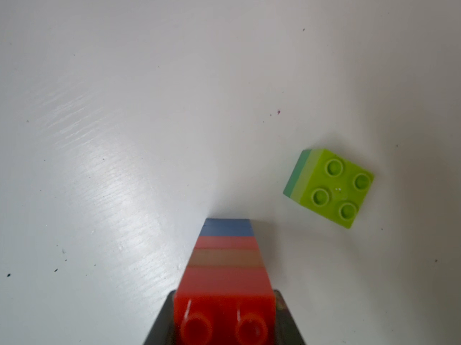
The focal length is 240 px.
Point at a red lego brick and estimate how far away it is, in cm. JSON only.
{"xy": [224, 301], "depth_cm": 6.6}
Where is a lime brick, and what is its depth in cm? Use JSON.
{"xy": [329, 183], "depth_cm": 13.0}
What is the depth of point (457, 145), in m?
0.166
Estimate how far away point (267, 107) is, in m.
0.163
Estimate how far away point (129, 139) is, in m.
0.164
